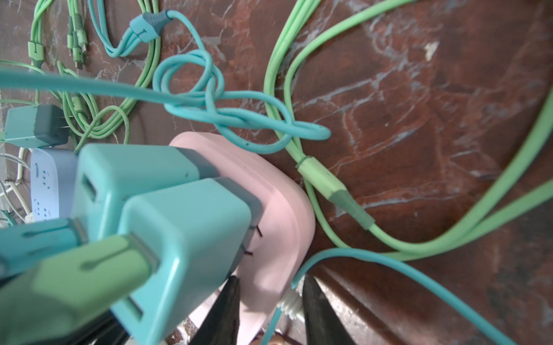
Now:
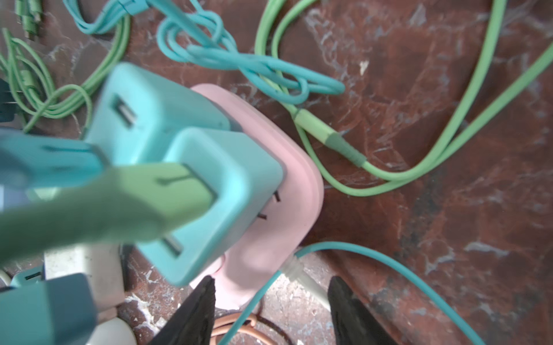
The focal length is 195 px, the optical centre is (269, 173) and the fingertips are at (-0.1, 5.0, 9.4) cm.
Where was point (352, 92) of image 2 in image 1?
[416, 84]
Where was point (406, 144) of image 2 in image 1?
[502, 144]
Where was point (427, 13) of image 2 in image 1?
out of view
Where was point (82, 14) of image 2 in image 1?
[110, 40]
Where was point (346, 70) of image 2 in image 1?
[406, 56]
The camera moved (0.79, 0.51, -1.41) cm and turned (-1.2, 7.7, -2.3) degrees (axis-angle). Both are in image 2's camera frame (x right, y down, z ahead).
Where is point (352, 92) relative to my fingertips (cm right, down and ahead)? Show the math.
Same point in image 1: (416, 84)
Lens distortion: small
Without the rotation = (416, 84) rotated by (1.2, -7.7, 2.3) degrees = (383, 92)
Shift in x = 383 − 352 = 31 px
Pixels from centre = 383 − 269 = 114 px
Depth = (focal length × move right − pixels from centre × move ahead) ÷ shift = (195 × 0.79 − 114 × (-1.41)) ÷ 31 = (154.05 − (-160.74)) ÷ 31 = 314.79 ÷ 31 = 10.2 cm
Right of the camera ≈ 4.4 cm
Down from the camera ≈ -4.0 cm
Offset = (right, down, depth) − fingertips = (4.4, -4.0, 10.2) − (-0.1, 5.0, 9.4) = (4.5, -9.0, 0.8) cm
Would the fingertips close on that exact spot? no
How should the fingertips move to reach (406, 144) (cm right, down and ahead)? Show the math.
Same point in image 1: (502, 144)
Lens distortion: small
Without the rotation = (502, 144) rotated by (1.2, -7.7, 2.3) degrees = (448, 152)
Shift in x = 448 − 406 = 42 px
Pixels from centre = 448 − 269 = 179 px
Depth = (focal length × move right − pixels from centre × move ahead) ÷ shift = (195 × 0.79 − 179 × (-1.41)) ÷ 42 = (154.05 − (-252.39)) ÷ 42 = 406.44 ÷ 42 = 9.7 cm
Right of the camera = (x − centre x) × depth ÷ focal length = (406 − 269) × 9.7 ÷ 195 = 6.8 cm
Down from the camera = (y − centre y) × depth ÷ focal length = (144 − 173) × 9.7 ÷ 195 = -1.4 cm
Offset = (right, down, depth) − fingertips = (6.8, -1.4, 9.7) − (-0.1, 5.0, 9.4) = (6.9, -6.4, 0.3) cm
Would the fingertips close on that exact spot? no
